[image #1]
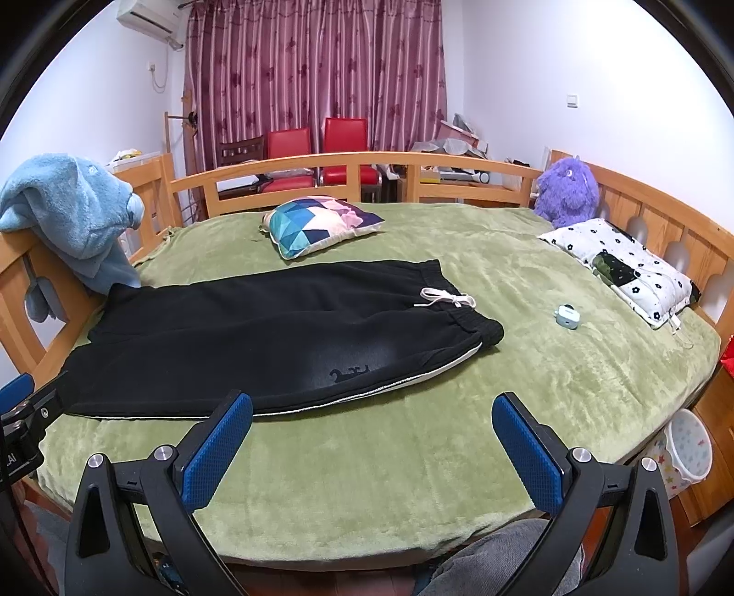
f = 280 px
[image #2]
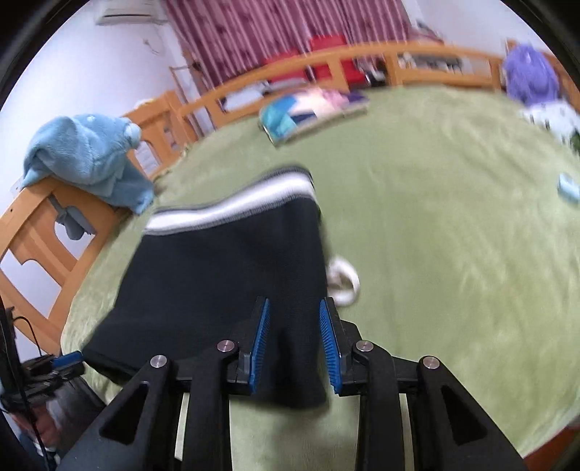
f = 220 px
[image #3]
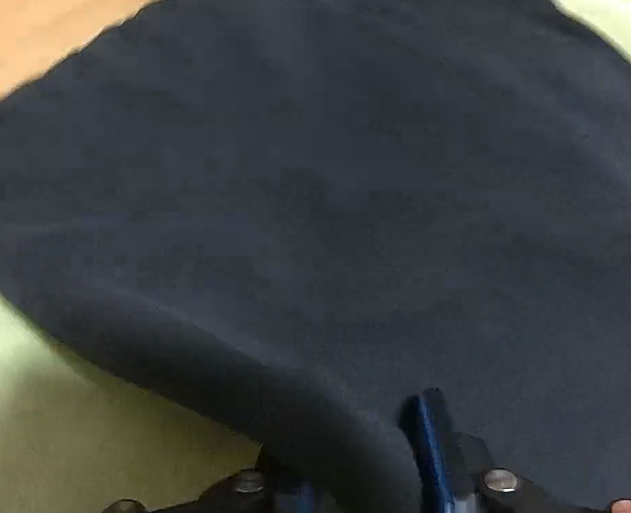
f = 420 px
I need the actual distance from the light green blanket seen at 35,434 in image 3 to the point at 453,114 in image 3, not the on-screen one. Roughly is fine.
Roughly 21cm

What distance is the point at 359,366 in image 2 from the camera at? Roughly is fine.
Roughly 7cm

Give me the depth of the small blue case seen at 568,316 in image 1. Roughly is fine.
Roughly 53cm

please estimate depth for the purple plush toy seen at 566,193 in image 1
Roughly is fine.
Roughly 101cm

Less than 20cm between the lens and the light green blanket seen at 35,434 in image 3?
Yes

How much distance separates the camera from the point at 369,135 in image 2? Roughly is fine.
Roughly 48cm

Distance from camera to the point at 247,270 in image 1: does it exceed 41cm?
Yes

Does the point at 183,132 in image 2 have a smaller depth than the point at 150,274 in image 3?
No

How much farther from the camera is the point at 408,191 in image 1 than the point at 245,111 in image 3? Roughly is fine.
104cm

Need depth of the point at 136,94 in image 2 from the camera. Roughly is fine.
Roughly 116cm

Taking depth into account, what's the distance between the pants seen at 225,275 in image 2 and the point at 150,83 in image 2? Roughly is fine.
Roughly 219cm

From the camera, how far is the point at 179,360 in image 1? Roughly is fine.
Roughly 42cm

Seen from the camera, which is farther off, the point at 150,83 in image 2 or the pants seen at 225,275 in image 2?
The point at 150,83 in image 2

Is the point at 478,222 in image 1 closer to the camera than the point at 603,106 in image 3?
No

